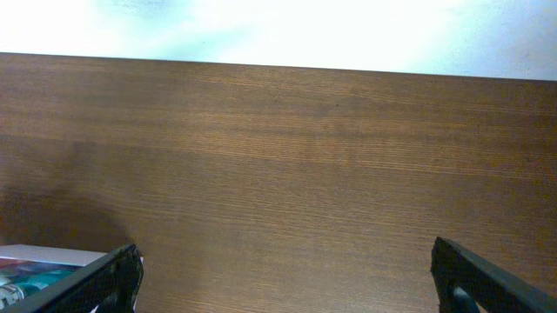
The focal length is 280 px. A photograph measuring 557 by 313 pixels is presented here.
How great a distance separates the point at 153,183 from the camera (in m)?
0.417

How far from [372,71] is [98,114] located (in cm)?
44.0

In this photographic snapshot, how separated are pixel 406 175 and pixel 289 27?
0.826ft

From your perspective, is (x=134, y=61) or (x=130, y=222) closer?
(x=130, y=222)

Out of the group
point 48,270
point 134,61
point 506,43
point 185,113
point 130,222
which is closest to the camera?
point 48,270

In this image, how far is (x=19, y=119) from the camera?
464 mm

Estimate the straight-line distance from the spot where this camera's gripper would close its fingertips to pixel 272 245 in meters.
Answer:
0.299

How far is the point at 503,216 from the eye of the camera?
0.365 m

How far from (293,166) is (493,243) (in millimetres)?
275

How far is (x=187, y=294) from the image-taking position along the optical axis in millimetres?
375

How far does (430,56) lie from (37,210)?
61.1 centimetres

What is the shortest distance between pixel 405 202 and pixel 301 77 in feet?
0.770

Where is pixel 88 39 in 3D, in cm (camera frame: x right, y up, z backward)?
(-29.2, 18.1, -43.5)

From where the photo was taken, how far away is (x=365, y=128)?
410mm

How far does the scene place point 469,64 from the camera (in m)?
0.389

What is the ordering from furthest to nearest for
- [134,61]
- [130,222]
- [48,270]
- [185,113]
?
[134,61], [185,113], [130,222], [48,270]

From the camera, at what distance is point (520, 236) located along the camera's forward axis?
35.7 cm

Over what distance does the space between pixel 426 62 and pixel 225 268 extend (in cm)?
39.8

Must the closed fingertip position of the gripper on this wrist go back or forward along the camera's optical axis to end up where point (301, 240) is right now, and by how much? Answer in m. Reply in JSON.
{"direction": "forward", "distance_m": 0.285}

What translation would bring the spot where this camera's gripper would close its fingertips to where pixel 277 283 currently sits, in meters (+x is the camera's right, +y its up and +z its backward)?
(0.002, -0.133, -0.274)

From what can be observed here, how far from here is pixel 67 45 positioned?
46.0cm

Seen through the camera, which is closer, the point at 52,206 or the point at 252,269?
the point at 252,269

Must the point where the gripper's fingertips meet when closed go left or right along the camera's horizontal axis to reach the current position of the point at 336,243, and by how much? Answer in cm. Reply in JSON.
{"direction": "right", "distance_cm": 8.0}

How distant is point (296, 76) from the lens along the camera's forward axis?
439 mm

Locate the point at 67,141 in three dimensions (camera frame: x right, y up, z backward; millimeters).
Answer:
(-333, 23, -447)

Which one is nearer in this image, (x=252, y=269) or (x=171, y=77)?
(x=252, y=269)

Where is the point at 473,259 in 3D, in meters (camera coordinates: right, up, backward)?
(0.054, -0.028, -0.076)
